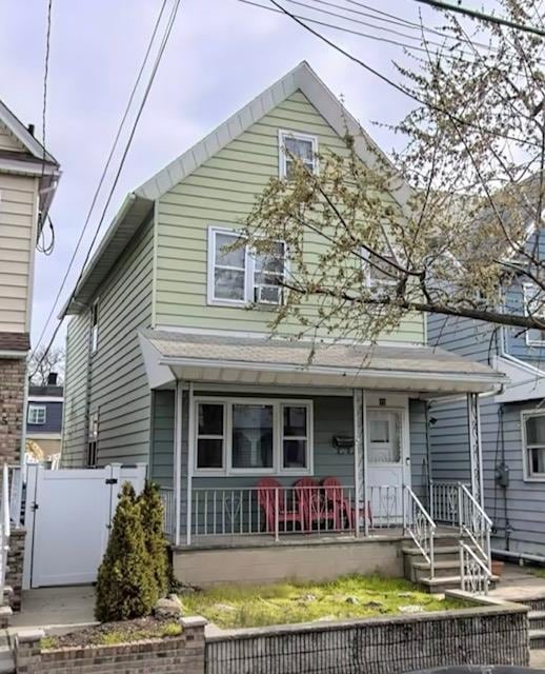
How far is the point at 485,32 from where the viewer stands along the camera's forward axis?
7.43 metres

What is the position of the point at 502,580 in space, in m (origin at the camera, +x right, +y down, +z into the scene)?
(3.46, 3.67, 10.36)

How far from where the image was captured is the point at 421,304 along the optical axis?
6992 millimetres

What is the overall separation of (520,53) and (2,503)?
7.71 m

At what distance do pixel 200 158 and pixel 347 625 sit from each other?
25.7 ft

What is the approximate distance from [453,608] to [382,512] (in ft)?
11.7

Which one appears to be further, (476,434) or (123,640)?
(476,434)

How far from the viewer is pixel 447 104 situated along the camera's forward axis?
7297 millimetres

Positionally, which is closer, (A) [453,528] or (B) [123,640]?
(B) [123,640]

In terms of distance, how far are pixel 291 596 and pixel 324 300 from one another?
4.64 meters

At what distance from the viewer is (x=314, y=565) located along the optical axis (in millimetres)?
9672

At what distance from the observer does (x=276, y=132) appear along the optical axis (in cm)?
1234

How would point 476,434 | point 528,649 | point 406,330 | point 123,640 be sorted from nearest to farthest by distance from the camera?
point 123,640, point 528,649, point 476,434, point 406,330

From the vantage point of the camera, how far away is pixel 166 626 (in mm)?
6516

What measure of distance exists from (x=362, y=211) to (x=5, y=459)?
219 inches

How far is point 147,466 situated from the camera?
10.4 m

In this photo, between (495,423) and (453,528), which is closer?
(453,528)

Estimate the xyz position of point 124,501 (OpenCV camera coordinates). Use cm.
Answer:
(-158, 176, 733)

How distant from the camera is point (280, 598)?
8.80 metres

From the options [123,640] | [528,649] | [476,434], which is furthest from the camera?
[476,434]

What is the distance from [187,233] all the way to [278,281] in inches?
170

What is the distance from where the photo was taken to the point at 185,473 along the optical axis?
1058cm

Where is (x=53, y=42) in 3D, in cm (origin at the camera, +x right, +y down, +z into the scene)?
(-285, -382, 892)
